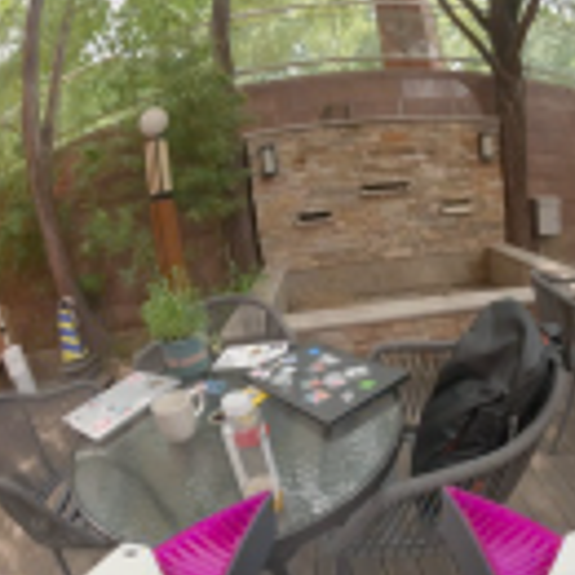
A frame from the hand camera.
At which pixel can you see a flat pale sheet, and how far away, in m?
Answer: (x=117, y=404), 0.94 metres
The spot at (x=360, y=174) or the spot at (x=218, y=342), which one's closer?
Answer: The spot at (x=218, y=342), I think.
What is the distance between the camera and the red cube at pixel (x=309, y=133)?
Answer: I can't tell, because I don't see any red cube.
